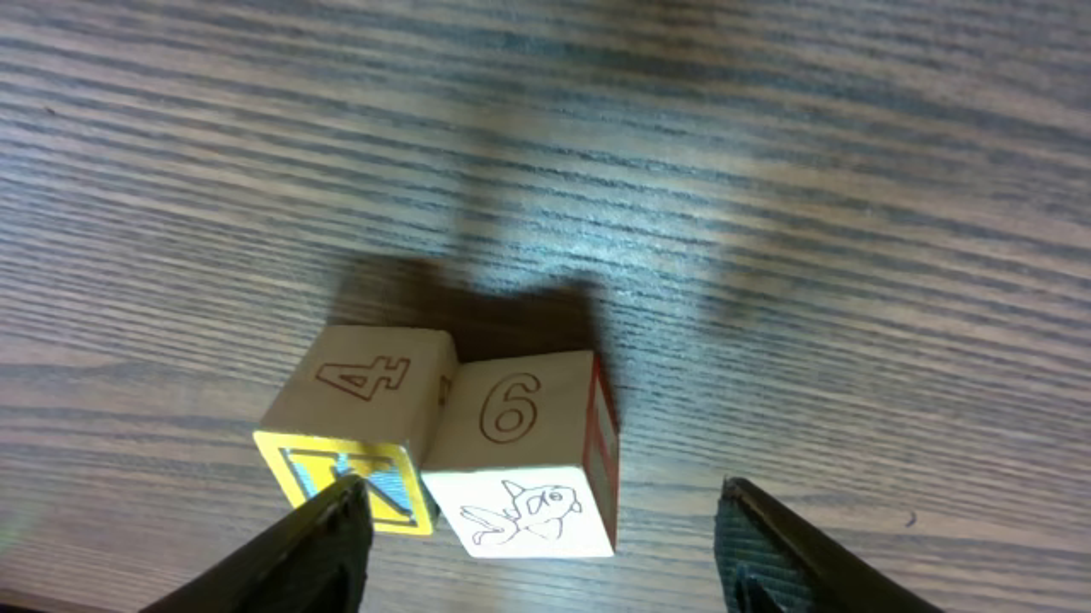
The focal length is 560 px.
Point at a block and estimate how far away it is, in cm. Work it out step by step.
Location: (350, 423)
Edges: (270, 410), (433, 434)
Apparent span = √((433 - 270)² + (434 - 410)²) = 165 px
True span ≈ 3.0 cm
Distance = focal length · true span / apparent span = 560 · 3.0 / 165 = 10.2 cm
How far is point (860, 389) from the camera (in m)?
0.111
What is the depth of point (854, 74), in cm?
7.7
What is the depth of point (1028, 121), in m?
0.077
